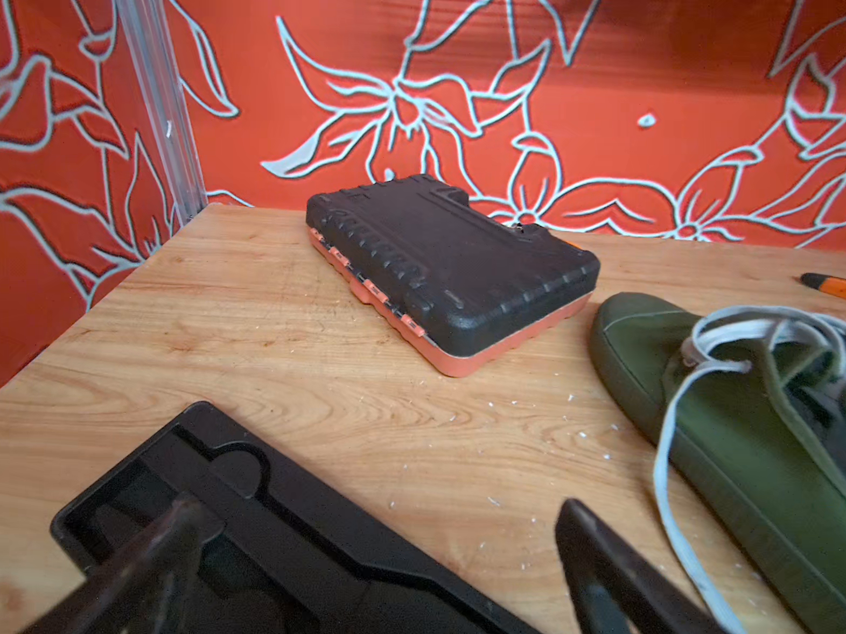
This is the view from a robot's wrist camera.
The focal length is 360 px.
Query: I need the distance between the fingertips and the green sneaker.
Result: 0.229 metres
